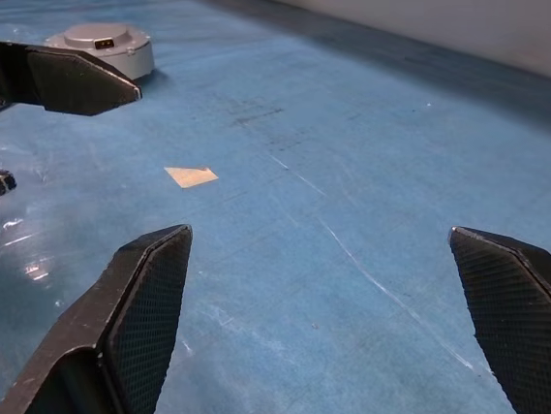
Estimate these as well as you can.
Between pixel x=330, y=410 and pixel x=508, y=124, how much farther out is the latter? Round it. Spell it out. nineteen centimetres
I'd like the distance from the camera to pixel x=476, y=252. Round it. Spell it out. nine centimetres
Depth comparison between pixel x=453, y=367 and pixel x=225, y=186: which is farther? pixel x=225, y=186
Tell me the distance from the viewpoint to pixel x=191, y=172. Round it. Spell it out. twenty-five centimetres
How far into the scene is pixel x=223, y=167, counting from the camera? Round it. Spell it out. twenty-six centimetres
